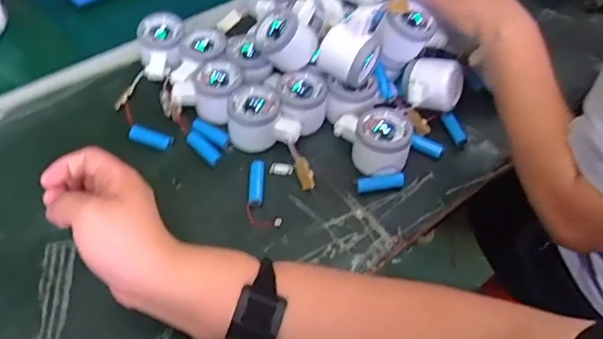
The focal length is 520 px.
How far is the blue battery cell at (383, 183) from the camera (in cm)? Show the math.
Edge pixels: (356, 186), (405, 180)
Real span ≈ 5.2 cm
Span in the image = √((405 − 356)² + (186 − 180)²) = 49 px
Depth = focal length × real span / span in the image = 520 × 5.2 / 49 = 55.2 cm
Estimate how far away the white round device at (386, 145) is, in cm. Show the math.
Edge pixels: (382, 106), (382, 175)
Real span ≈ 7.4 cm
Span in the image = 175 − 106 = 69 px
Depth = focal length × real span / span in the image = 520 × 7.4 / 69 = 55.8 cm
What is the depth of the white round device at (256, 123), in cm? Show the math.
Edge pixels: (253, 84), (253, 154)
Real span ≈ 7.9 cm
Span in the image = 154 − 84 = 70 px
Depth = focal length × real span / span in the image = 520 × 7.9 / 70 = 58.7 cm
